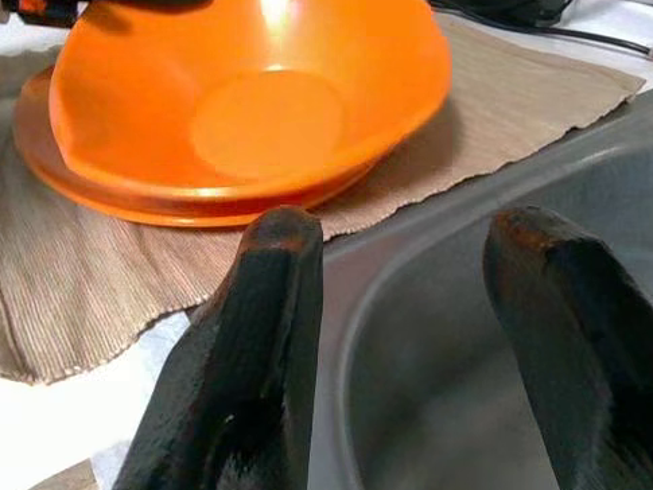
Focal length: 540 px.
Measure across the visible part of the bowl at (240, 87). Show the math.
Actual span ≈ 19.5 cm
Opposite edges: (54, 133), (444, 38)
Span in the image = sqrt((444 - 54)^2 + (133 - 38)^2) = 401 px
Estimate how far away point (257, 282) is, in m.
0.071
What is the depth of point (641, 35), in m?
0.479
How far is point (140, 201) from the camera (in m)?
0.233
